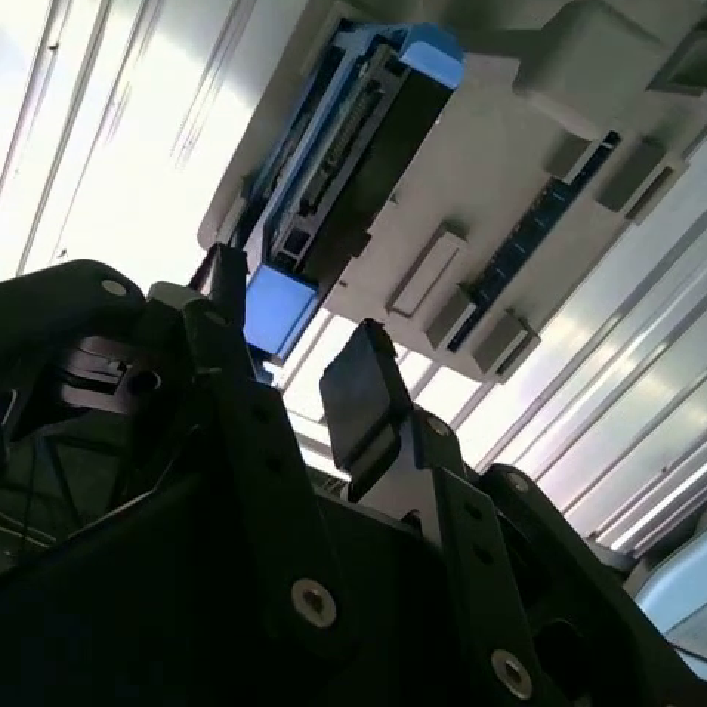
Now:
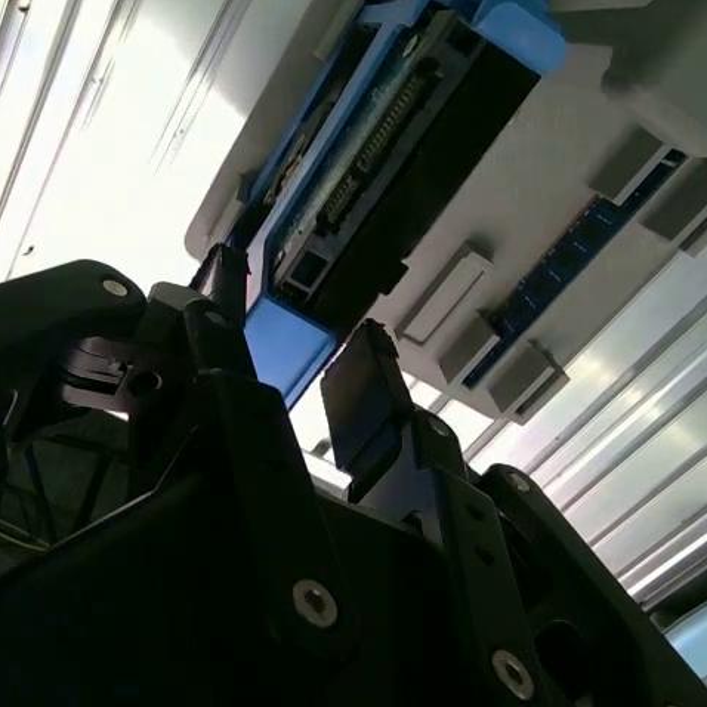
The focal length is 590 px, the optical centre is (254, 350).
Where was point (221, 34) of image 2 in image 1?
[219, 59]
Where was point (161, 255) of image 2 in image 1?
[173, 250]
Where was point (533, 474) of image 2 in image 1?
[521, 431]
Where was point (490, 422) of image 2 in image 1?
[476, 386]
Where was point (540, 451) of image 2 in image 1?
[525, 411]
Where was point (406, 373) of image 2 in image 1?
[397, 346]
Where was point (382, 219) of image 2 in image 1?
[348, 200]
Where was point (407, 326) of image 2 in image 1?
[395, 301]
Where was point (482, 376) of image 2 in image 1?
[464, 340]
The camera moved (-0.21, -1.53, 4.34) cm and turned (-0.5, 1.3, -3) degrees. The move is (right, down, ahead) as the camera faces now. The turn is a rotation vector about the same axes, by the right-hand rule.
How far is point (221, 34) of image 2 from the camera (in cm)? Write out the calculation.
Match in image 1: (219, 59)
Lens distortion: small
With the camera's turn undone = (219, 59) rotated by (0.5, -1.3, 3) degrees = (221, 50)
Parallax in y = 50 − 34 = 16 px
Pixels from centre = 50 − 350 = -300 px
Depth = (focal length × move down − pixels from centre × move ahead) / parallax = (590 × (-1.53) − (-300) × 4.34) / 16 = (-902.7 − (-1302)) / 16 = 399.3 / 16 = 25.0 cm
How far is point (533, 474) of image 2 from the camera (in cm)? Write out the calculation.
Match in image 1: (521, 431)
Lens distortion: small
With the camera's turn undone = (521, 431) rotated by (0.5, -1.3, 3) degrees = (500, 438)
Parallax in y = 438 − 474 = -36 px
Pixels from centre = 438 − 350 = 88 px
Depth = (focal length × move down − pixels from centre × move ahead) / parallax = (590 × (-1.53) − 88 × 4.34) / (-36) = (-902.7 − 381.92) / (-36) = -1284.62 / (-36) = 35.7 cm
